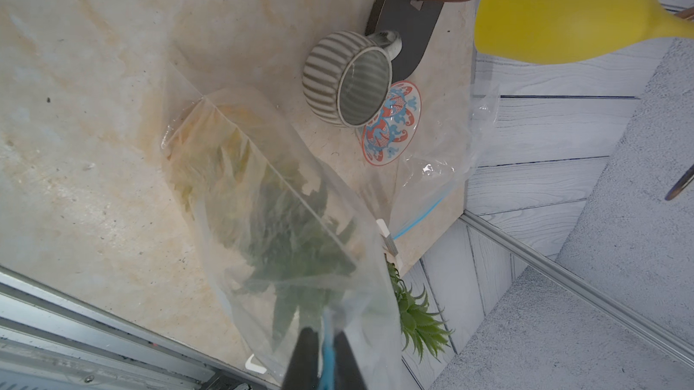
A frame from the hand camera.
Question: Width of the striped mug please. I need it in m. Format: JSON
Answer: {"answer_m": 0.107}

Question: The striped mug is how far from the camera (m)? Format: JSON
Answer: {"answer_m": 0.353}

